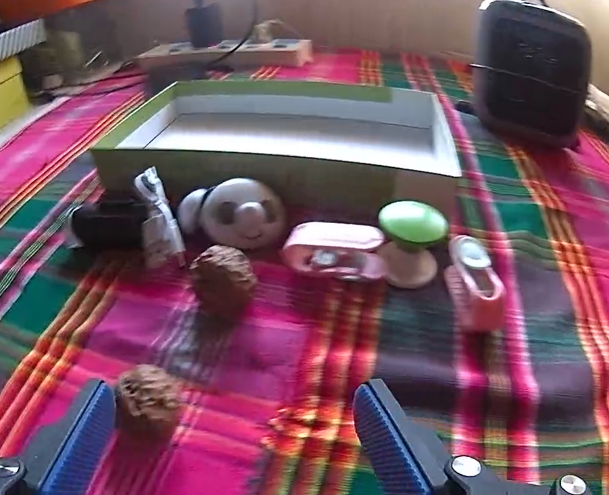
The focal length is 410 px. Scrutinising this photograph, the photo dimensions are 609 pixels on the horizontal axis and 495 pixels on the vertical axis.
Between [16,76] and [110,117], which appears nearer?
[110,117]

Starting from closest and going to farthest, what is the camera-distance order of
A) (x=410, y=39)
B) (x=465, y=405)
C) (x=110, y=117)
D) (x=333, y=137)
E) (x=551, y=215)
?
1. (x=465, y=405)
2. (x=551, y=215)
3. (x=333, y=137)
4. (x=110, y=117)
5. (x=410, y=39)

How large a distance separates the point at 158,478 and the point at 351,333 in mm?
101

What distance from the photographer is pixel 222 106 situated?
36.6cm

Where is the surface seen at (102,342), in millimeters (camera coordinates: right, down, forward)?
(-93, 44, 167)

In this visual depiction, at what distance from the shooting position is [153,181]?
21.4cm

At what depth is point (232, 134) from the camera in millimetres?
331

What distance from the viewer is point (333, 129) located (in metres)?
0.336

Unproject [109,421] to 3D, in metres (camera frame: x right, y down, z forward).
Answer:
(-0.054, 0.049, 0.097)

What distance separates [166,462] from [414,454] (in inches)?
3.74

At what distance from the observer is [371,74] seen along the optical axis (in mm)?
490

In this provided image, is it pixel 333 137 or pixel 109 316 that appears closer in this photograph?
pixel 109 316

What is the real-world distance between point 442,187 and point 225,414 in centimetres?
16.5

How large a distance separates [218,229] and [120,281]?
0.060 meters

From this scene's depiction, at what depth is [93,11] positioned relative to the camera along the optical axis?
1.797 feet

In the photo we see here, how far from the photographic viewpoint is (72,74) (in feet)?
1.821

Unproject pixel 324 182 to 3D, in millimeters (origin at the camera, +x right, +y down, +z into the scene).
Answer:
(12, -38, 234)

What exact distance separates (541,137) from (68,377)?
418 millimetres

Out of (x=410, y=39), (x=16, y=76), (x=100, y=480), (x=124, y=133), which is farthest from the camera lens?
(x=410, y=39)

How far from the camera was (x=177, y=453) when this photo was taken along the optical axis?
130 mm

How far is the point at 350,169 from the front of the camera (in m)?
0.225

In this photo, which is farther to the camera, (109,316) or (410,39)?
(410,39)

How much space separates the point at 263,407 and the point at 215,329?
0.046 metres
